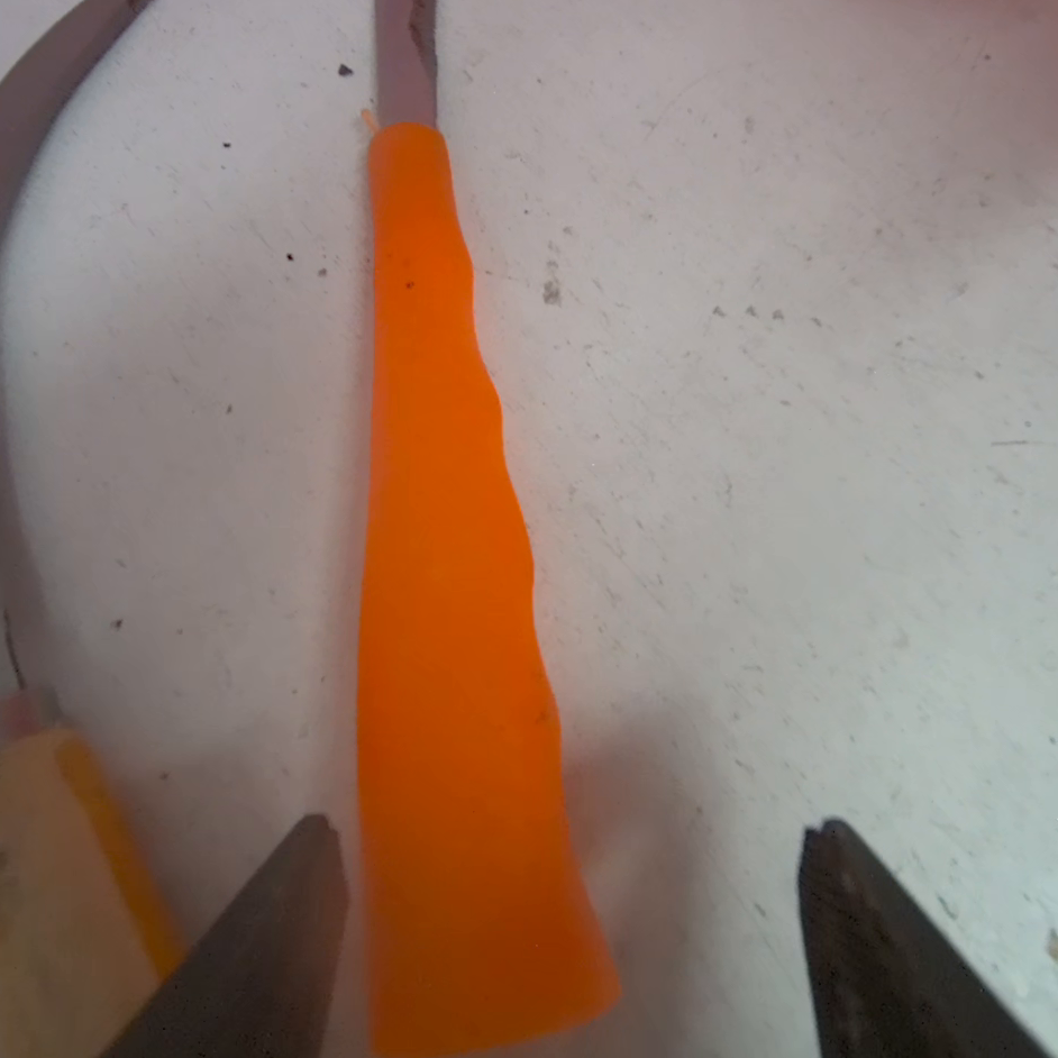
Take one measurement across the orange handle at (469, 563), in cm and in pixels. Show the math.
Actual size ~ 14.1 cm
Edge pixels: (447, 154), (497, 1045)
Apparent size = sqrt((497 - 447)**2 + (1045 - 154)**2) = 892 px
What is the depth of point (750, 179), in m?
0.157
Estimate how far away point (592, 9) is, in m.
0.173
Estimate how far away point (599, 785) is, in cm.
12.0
